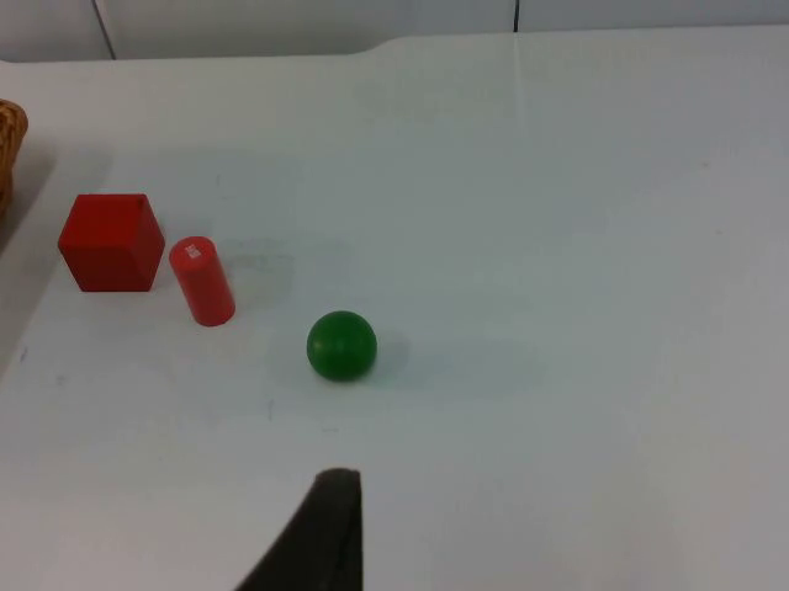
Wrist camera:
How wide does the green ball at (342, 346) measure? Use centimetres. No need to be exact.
Best guess: 4 cm.

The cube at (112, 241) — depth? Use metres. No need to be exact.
The cube at (112, 241) sits about 0.49 m away.

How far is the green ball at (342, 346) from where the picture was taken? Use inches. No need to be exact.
It's about 18 in away.

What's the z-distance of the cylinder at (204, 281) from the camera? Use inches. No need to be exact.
19 in from the camera.

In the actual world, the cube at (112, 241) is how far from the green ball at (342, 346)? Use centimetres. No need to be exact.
About 17 cm apart.

